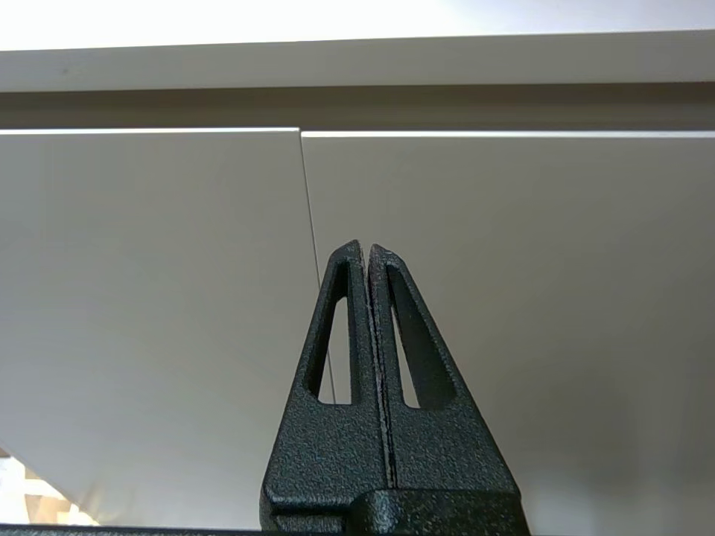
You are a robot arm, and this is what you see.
For this image, determine the depth of the cabinet doors at (73, 298). (Unit: m) Return JSON.
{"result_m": 0.384}
what is distance of the point at (269, 108) to the camera
(Unit: m) Return JSON.
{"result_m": 0.270}
Along the viewing direction, how far away is the point at (549, 62) in m? Return JSON.
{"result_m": 0.248}
Which is the more distant of the point at (14, 280) and the point at (97, 396)? Return JSON.
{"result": "point at (97, 396)"}
Which is further into the scene, the point at (387, 206) or the point at (53, 463)? Return JSON.
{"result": "point at (53, 463)"}
